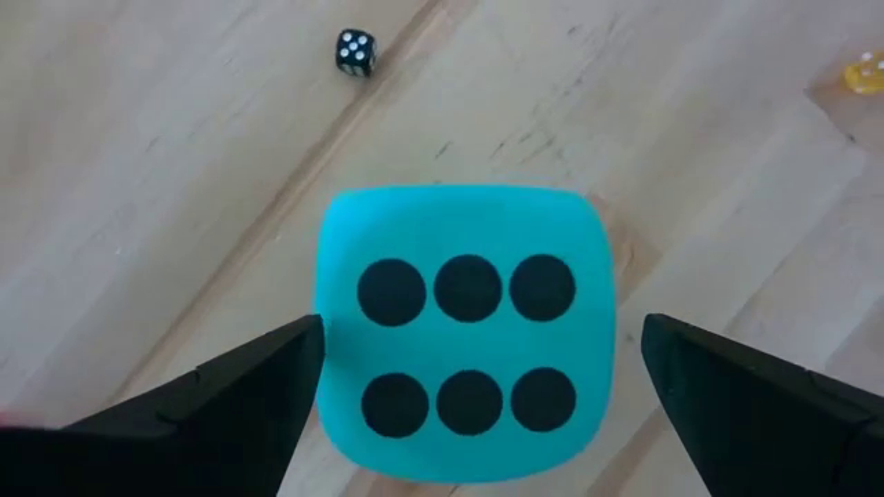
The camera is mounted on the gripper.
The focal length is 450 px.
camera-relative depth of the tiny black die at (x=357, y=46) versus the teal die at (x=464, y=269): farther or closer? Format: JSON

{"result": "farther"}

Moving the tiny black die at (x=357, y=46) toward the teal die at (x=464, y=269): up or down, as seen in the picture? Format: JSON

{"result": "down"}

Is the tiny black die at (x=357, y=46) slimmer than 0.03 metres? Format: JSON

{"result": true}

